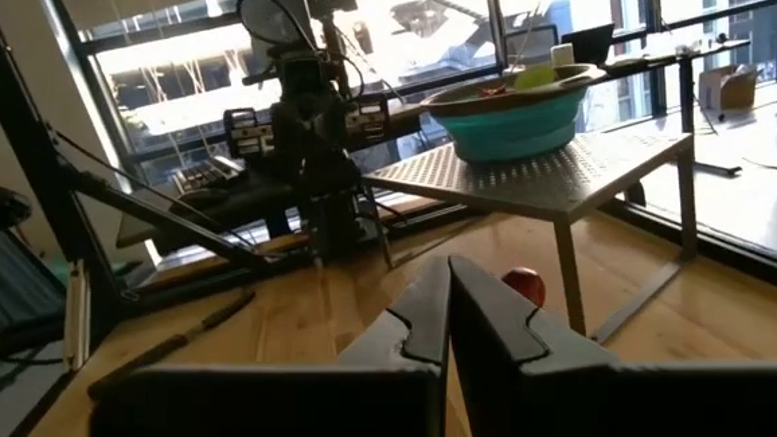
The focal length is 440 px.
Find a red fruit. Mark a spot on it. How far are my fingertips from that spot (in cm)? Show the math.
Where the fingertips would meet: at (454, 269), depth: about 10.9 cm
Red fruit: at (524, 277), depth: about 43.5 cm
Ahead = object depth - fingertip depth = 43.5 - 10.9 = 32.6 cm
Right of the fingertips: about 10.2 cm
Down from the fingertips: about 6.4 cm
Distance = sqrt(ahead^2 + right^2 + down^2) = sqrt(32.6^2 + 10.2^2 + 6.4^2) = 34.8 cm
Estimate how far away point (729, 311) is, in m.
0.384
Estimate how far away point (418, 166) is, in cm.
56.1
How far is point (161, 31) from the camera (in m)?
3.117
